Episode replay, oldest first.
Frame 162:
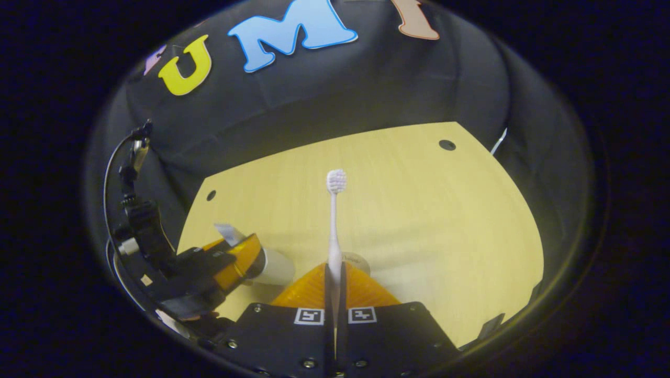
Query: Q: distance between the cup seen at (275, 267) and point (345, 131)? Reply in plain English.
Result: Around 50.3 centimetres, point to point.
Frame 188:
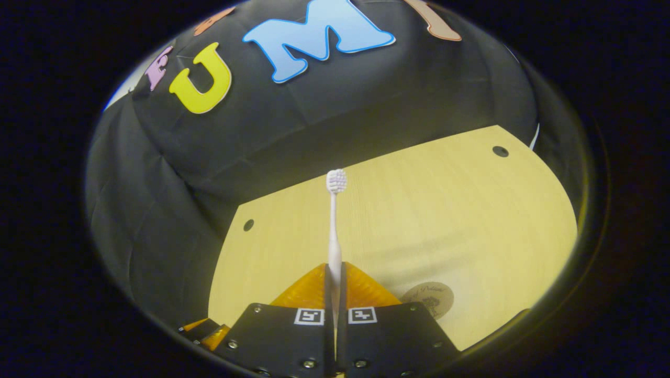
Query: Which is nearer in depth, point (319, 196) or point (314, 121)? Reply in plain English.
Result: Point (314, 121) is closer to the camera.
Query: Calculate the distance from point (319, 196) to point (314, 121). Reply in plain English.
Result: 25.1 centimetres or so.
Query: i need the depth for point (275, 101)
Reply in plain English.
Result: Its depth is about 38.7 centimetres.
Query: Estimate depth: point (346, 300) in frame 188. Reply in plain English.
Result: 8.3 centimetres from the camera.
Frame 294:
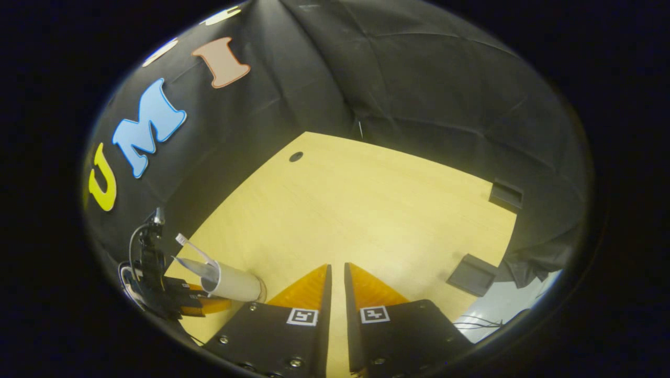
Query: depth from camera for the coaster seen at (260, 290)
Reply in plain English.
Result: 26.3 centimetres or so.
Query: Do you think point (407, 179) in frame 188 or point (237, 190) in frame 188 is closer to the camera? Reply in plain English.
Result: Point (407, 179) in frame 188.
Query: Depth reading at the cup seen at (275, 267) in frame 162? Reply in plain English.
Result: Maybe 24.2 centimetres.
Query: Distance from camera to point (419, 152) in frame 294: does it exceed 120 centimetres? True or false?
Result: false
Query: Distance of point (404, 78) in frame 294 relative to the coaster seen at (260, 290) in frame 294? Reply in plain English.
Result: Looks like 70.2 centimetres.
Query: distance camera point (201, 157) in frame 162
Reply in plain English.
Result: It's 58.3 centimetres away.
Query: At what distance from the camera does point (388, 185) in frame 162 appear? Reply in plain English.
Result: The depth is 38.7 centimetres.
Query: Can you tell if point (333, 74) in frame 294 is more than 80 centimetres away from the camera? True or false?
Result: false
